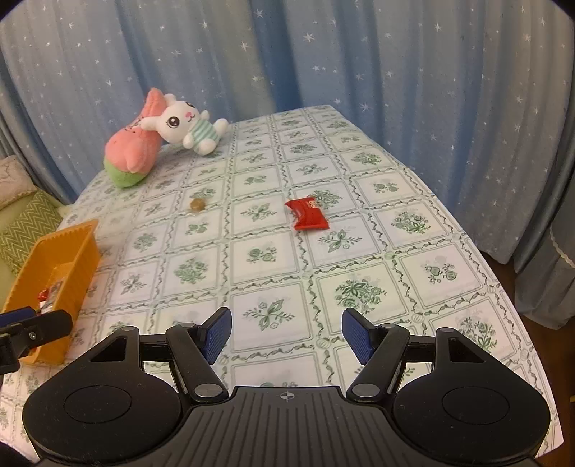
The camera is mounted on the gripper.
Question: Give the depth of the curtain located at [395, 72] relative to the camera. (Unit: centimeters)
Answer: 64.1 centimeters

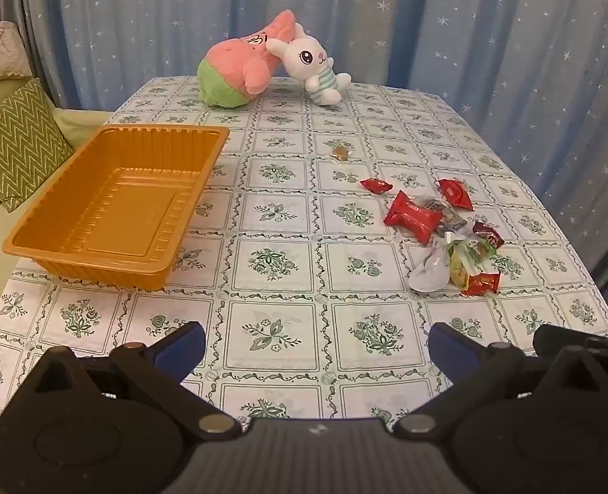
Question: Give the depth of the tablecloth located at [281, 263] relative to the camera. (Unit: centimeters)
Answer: 38.2 centimeters

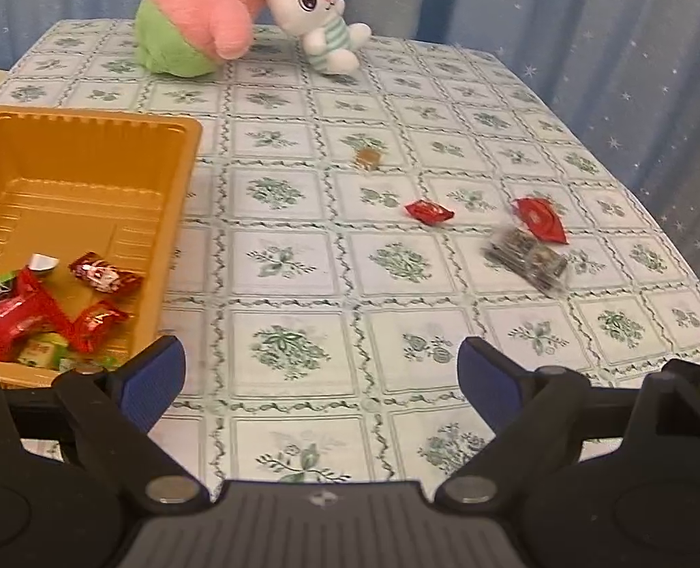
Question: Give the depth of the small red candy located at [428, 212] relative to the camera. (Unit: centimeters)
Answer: 47.2 centimeters

